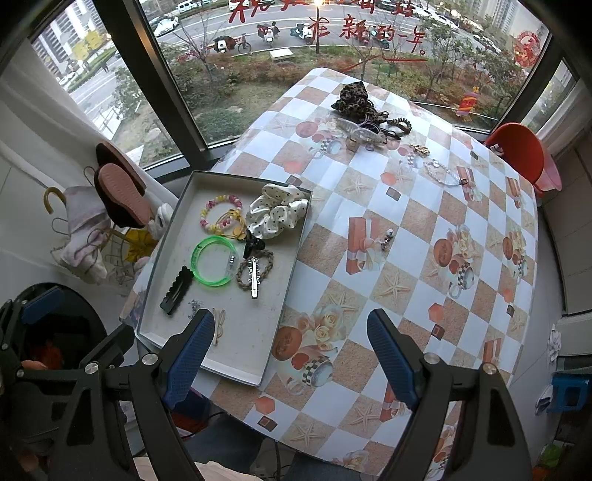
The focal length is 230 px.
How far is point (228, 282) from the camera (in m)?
0.332
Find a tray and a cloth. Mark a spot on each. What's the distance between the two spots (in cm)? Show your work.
Tray: at (239, 356), depth ≈ 30.3 cm
Cloth: at (278, 209), depth ≈ 31.7 cm
Difference in the image plane ≈ 22.0 cm
Depth difference = 31.7 - 30.3 = 1.4 cm
Total distance = √(difference in the image plane² + depth difference²) = √(22.0² + 1.4²) = 22.0 cm
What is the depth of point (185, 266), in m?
0.334
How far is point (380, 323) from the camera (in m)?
0.105
